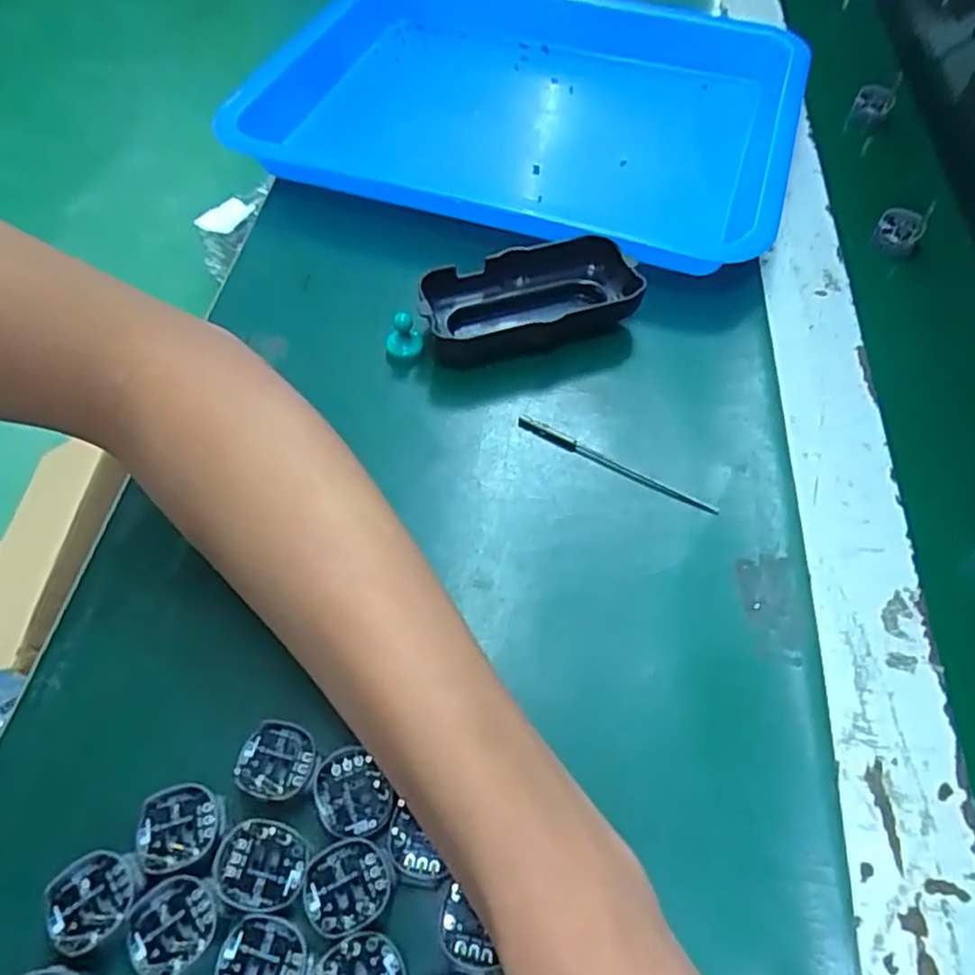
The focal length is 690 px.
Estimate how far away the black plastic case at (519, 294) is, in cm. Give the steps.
Opposite edges: (428, 330), (642, 276)
Actual size ~ 11.4 cm
Size in pixels = sqrt((642 - 428)**2 + (330 - 276)**2) = 221 px
Distance from the camera = focal length * actual size / size in pixels = 690 * 11.4 / 221 = 35.6 cm
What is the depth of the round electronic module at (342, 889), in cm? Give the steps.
Opposite edges: (346, 839), (345, 936)
Actual size ~ 3.0 cm
Size in pixels = sqrt((346 - 345)**2 + (936 - 839)**2) = 97 px
Distance from the camera = focal length * actual size / size in pixels = 690 * 3.0 / 97 = 21.3 cm
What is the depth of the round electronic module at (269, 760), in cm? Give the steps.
Opposite edges: (236, 760), (316, 760)
Actual size ~ 2.8 cm
Size in pixels = 316 - 236 = 80 px
Distance from the camera = focal length * actual size / size in pixels = 690 * 2.8 / 80 = 24.1 cm
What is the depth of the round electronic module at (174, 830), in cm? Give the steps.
Opposite edges: (180, 784), (180, 872)
Actual size ~ 2.8 cm
Size in pixels = 872 - 784 = 88 px
Distance from the camera = focal length * actual size / size in pixels = 690 * 2.8 / 88 = 22.0 cm
